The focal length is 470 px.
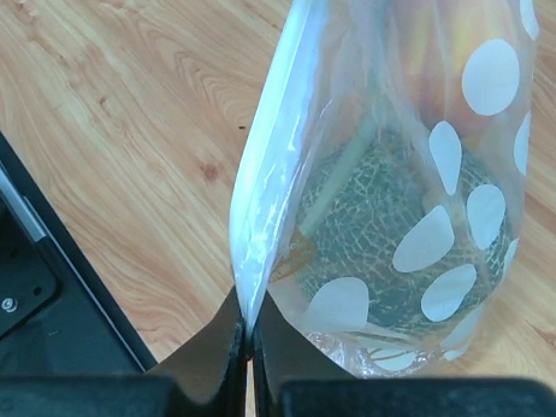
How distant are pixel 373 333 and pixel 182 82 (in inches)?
11.54

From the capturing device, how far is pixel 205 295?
0.32 meters

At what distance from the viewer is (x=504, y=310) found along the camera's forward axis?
11.74 inches

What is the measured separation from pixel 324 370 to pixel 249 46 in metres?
0.38

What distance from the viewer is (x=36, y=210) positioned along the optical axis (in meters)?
0.37

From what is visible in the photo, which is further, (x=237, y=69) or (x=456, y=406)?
(x=237, y=69)

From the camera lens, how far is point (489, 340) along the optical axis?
0.29 metres

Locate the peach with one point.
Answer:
(451, 23)

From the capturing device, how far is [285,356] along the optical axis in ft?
0.29

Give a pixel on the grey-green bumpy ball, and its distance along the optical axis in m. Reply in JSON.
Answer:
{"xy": [373, 234], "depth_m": 0.181}

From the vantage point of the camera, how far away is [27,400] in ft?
0.10

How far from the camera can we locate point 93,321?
31.9 cm

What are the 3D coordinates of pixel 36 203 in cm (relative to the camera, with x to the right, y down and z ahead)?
(-19.8, -0.5, 37.1)

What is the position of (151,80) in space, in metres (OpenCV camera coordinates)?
(-0.113, -0.114, 0.416)

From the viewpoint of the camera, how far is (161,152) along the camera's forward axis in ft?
1.25

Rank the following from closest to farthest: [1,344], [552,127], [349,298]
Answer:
[349,298]
[1,344]
[552,127]

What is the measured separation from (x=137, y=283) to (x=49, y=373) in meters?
0.08

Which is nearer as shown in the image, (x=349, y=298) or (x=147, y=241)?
(x=349, y=298)

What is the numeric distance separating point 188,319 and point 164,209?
90 mm
